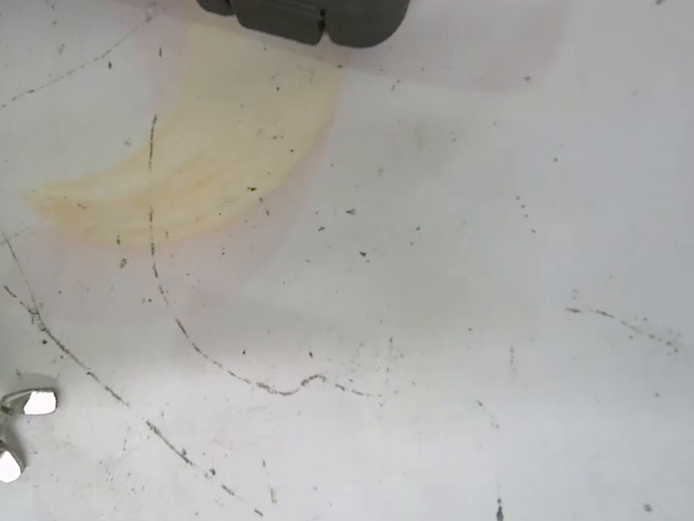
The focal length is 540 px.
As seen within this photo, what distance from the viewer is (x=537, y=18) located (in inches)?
7.43

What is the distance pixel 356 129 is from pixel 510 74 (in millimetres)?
51

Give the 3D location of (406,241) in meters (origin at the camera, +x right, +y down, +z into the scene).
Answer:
(0.018, -0.006, 0.183)

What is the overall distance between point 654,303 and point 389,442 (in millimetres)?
87

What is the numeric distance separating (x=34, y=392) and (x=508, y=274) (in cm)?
16.5

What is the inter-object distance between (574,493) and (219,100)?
16.2 centimetres

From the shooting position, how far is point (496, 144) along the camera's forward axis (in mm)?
185

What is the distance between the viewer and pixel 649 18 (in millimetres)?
188

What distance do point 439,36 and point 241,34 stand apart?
2.67 inches

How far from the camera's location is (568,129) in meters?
0.185

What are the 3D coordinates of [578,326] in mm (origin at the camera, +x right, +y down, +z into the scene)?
(68, 19, 180)

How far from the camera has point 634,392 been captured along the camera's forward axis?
0.178 meters

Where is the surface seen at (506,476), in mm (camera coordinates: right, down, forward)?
(46, 61, 176)

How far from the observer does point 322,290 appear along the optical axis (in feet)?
0.596

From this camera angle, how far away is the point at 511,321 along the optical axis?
0.180 meters

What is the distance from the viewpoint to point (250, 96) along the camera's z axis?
188mm

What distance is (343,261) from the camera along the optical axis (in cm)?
18.2

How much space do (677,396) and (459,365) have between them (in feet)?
0.199
